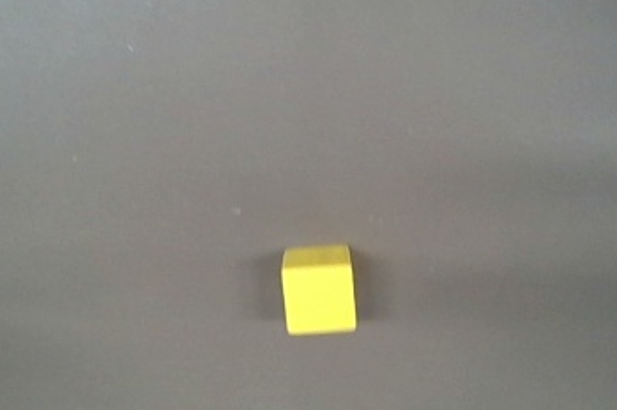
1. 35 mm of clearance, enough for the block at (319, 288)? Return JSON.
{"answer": false}
